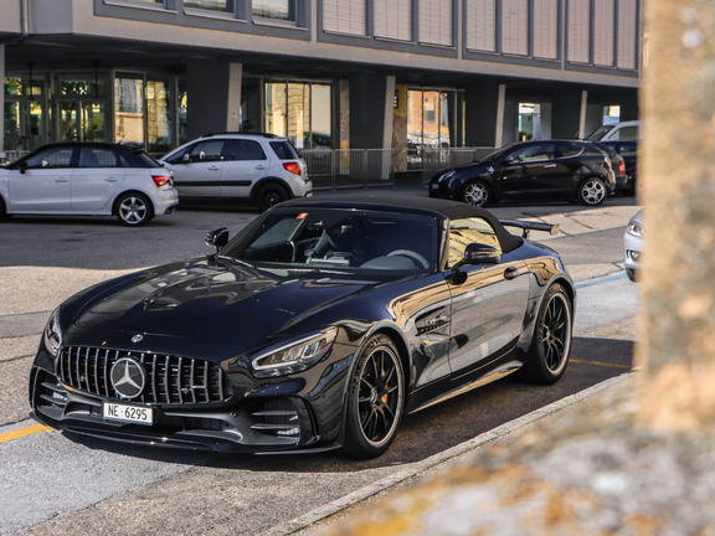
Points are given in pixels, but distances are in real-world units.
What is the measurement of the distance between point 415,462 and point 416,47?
26923 millimetres

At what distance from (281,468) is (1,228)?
1403 centimetres

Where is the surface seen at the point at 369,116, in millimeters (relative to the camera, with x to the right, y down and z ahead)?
(397, -5124, 33288)

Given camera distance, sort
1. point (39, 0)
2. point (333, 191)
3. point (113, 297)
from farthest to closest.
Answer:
point (333, 191) → point (39, 0) → point (113, 297)

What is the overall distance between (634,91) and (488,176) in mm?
25907

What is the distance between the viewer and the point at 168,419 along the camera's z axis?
15.7 ft

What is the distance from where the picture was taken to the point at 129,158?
18.4m

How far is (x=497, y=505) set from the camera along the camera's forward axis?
125 cm

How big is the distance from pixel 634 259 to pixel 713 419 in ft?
35.0

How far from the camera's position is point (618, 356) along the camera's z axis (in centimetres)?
794

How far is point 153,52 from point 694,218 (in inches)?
993

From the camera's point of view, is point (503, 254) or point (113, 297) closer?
point (113, 297)

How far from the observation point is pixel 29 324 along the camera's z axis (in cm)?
894

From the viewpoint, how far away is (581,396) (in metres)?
6.26

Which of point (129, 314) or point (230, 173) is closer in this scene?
point (129, 314)

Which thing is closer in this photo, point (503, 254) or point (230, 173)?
point (503, 254)

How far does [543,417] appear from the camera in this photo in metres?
5.70

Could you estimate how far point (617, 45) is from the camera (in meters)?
42.9

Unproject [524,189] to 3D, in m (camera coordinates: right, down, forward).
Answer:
(4.09, -1.93, 24.25)

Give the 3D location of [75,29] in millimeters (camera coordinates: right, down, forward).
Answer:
(-5919, -5009, 20637)

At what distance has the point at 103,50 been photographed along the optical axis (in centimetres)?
2459

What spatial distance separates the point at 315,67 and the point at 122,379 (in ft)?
87.7

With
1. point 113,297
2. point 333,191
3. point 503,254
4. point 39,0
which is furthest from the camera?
point 333,191
